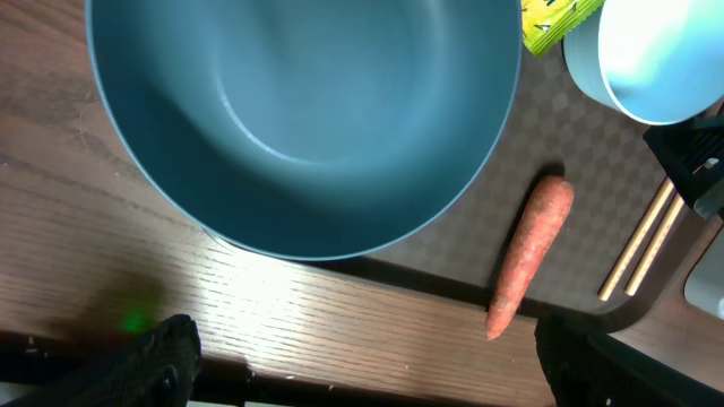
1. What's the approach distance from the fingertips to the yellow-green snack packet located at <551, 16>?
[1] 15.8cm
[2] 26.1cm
[1]
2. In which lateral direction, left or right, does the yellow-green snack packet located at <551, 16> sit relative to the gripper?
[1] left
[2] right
[2]
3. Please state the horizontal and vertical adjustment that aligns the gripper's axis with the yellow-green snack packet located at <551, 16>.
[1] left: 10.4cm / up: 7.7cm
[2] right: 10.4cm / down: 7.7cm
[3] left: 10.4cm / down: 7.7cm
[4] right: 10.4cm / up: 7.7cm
[4]
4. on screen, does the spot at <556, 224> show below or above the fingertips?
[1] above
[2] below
[1]
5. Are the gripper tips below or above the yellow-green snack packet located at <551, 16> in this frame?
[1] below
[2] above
[1]
